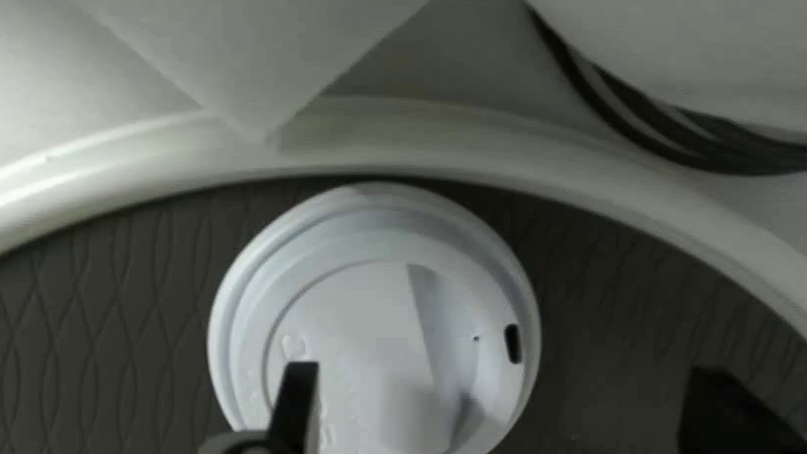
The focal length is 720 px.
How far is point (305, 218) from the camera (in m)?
0.185
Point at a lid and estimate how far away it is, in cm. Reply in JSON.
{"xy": [361, 353], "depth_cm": 18.5}
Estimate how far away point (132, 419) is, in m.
0.205
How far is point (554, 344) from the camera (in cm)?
21.0
